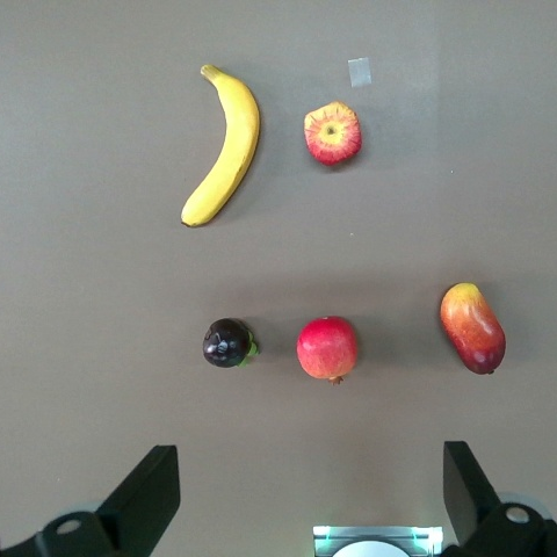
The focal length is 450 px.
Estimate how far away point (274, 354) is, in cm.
61.7
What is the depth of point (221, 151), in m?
0.554
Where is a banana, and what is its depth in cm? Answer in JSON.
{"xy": [229, 168], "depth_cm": 52.8}
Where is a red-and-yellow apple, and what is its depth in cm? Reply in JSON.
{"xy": [332, 124], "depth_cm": 49.6}
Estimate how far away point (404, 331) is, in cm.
60.0
